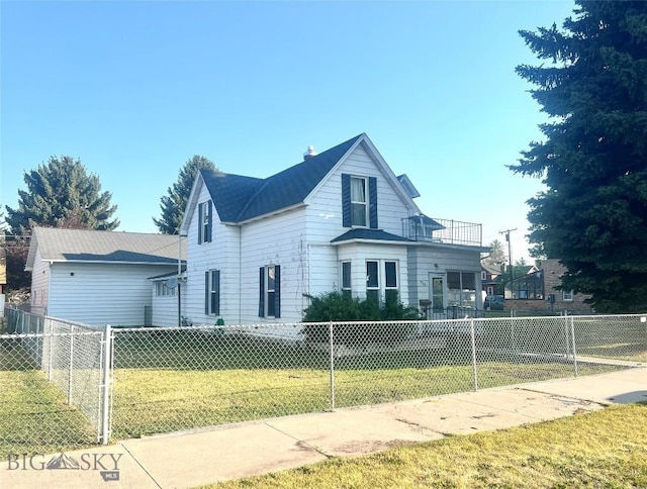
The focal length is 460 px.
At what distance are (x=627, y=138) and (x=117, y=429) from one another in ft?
54.9

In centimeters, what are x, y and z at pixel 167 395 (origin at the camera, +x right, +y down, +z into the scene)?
(-266, 258, 784)

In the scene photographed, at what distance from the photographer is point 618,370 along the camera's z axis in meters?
10.6

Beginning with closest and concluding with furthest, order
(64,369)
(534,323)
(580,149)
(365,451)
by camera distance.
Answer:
(365,451) → (64,369) → (534,323) → (580,149)

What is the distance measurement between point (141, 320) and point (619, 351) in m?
21.9

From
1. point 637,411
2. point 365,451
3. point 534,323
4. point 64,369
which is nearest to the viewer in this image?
point 365,451

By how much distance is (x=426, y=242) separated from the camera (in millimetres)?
16312

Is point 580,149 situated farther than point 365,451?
Yes

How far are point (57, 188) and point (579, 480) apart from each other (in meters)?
53.5

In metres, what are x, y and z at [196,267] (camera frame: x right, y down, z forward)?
(-5.62, 1.01, 20.34)

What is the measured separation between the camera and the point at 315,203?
1529 cm

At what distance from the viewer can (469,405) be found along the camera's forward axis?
7137 mm

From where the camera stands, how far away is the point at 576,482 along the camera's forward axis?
411 centimetres

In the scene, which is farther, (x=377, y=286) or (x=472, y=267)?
(x=472, y=267)

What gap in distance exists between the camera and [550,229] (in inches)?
639

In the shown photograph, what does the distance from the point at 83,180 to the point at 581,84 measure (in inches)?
1902

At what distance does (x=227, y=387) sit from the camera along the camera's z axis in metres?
8.57

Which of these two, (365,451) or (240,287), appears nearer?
(365,451)

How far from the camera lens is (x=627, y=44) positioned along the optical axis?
53.3ft

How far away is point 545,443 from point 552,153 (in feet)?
46.9

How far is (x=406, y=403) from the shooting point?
725 centimetres

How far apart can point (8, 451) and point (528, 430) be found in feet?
19.5

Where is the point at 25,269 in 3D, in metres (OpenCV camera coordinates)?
(-20.47, 1.70, 31.59)
